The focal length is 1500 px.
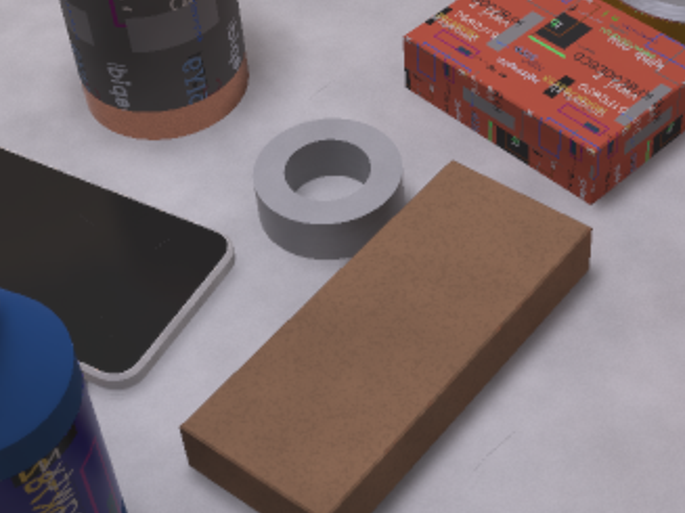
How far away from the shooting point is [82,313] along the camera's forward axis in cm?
52.9

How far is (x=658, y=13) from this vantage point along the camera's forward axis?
57.9 centimetres

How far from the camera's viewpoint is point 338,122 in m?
0.570

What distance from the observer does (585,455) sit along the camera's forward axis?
484mm

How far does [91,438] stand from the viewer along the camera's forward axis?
1.403ft

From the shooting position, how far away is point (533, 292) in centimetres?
50.2

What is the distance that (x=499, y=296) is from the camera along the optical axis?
19.73 inches

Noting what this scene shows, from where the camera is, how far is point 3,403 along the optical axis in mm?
391
